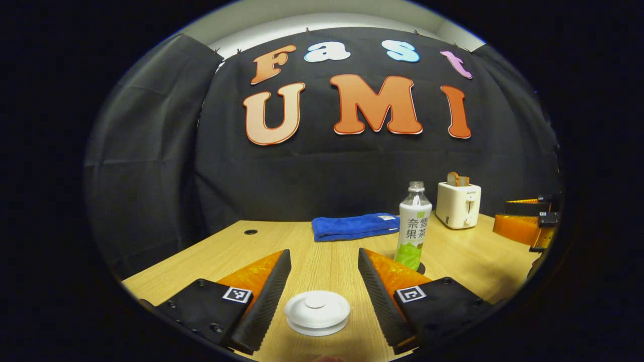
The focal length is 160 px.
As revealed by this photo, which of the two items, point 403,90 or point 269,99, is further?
point 269,99

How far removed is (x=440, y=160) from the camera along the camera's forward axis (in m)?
0.523

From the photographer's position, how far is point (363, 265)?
0.122 metres

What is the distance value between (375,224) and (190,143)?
101.3 cm

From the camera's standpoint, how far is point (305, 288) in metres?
0.274

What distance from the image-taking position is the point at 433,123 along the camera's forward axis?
20.08 inches

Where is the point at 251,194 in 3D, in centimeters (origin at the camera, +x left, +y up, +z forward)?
(34.7, -6.0, 73.9)

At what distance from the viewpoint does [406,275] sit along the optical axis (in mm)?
82

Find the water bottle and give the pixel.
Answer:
(413, 226)

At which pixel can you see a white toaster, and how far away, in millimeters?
(457,204), 371 millimeters

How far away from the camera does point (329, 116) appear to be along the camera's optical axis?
24.69 inches

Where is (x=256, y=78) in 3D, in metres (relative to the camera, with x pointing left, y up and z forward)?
(0.378, 0.692, 0.684)

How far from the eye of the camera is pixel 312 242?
0.515 meters

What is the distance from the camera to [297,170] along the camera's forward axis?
0.688 m

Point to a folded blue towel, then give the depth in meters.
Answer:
(355, 226), 0.541 meters

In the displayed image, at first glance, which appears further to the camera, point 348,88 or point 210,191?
point 210,191

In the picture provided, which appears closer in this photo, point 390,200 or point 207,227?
point 390,200

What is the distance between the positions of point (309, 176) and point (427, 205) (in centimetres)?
52.1

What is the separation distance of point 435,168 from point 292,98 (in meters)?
0.726

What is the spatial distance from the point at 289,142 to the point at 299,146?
5.4 centimetres
